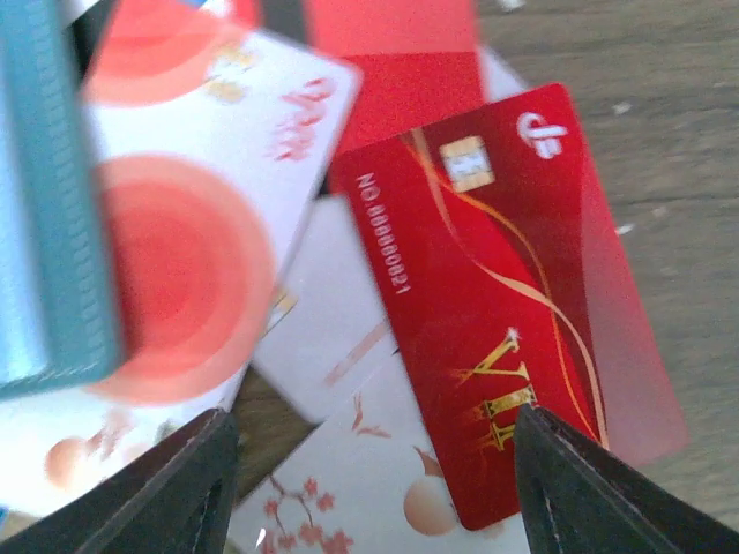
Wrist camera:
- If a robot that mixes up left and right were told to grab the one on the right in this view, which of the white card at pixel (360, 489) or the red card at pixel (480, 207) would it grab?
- The white card.
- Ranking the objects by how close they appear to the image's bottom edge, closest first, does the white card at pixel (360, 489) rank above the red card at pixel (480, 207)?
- Yes.
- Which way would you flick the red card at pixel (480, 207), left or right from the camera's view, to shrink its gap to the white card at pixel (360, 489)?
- Left.
